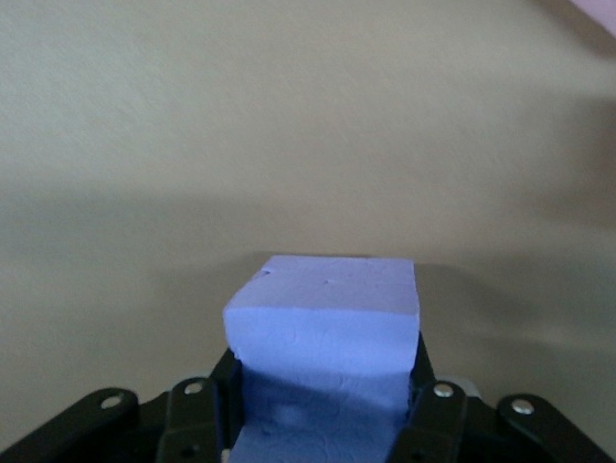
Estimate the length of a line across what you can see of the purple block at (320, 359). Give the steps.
True size ≈ 5.3 cm
Edges: (240, 359), (414, 359)
Size in the image = 414 - 240 = 174 px
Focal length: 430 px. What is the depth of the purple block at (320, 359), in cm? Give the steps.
Distance from the camera = focal length * true size / size in the image = 430 * 5.3 / 174 = 13.1 cm
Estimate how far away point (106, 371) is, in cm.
20.7
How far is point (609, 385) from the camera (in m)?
0.216
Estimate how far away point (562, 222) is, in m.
0.210
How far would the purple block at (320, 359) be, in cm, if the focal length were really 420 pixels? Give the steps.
Distance from the camera = focal length * true size / size in the image = 420 * 5.3 / 174 = 12.8 cm
